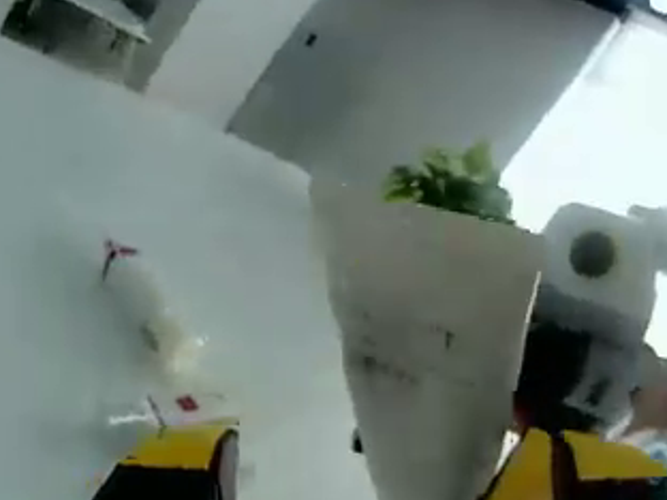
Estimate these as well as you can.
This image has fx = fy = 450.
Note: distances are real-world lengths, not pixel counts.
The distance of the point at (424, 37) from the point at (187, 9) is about 1.6m.
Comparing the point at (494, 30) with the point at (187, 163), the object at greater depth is the point at (494, 30).
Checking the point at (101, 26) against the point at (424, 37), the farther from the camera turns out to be the point at (424, 37).
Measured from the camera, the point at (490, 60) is 2.5m away.
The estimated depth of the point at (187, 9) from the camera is 2.3m.
